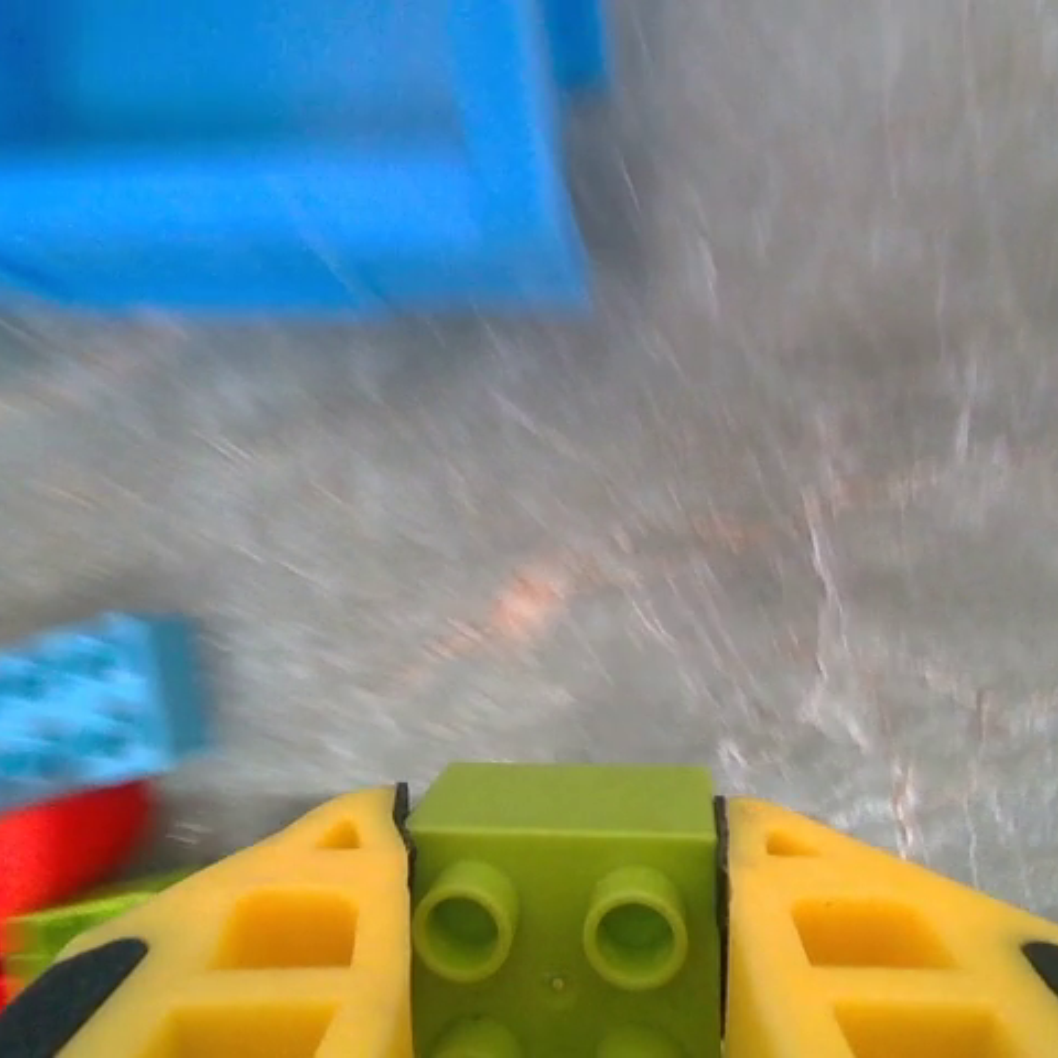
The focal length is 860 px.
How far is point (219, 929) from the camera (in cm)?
6.4
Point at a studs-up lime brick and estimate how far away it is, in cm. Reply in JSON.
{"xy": [567, 937], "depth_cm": 7.5}
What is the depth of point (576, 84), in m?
0.19
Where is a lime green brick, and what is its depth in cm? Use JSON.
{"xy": [34, 937], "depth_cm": 16.7}
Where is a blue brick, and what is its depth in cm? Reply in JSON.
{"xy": [82, 706], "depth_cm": 17.5}
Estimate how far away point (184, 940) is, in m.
0.06
